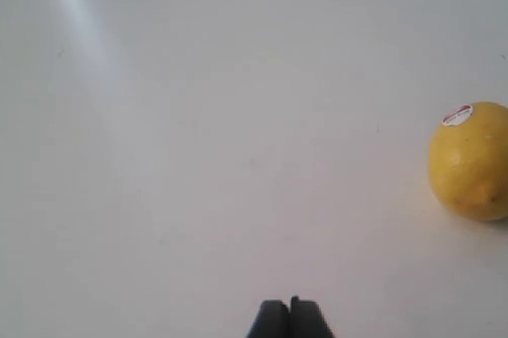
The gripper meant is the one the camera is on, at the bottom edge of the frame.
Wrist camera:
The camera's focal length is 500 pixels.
Depth of the red-and-white sticker at (458, 117) from the viewer? A rough figure will do.
26 centimeters
Depth of the yellow lemon at (485, 167) from the viewer? A rough figure will do.
24 centimeters
Left/right offset of the red-and-white sticker at (458, 117) with respect to the end effector? A rough figure will do.
right 9 centimeters
Before grasping the yellow lemon at (485, 167), what lateral and vertical alignment move is needed? A rough figure will do.
right 9 centimeters, up 0 centimeters
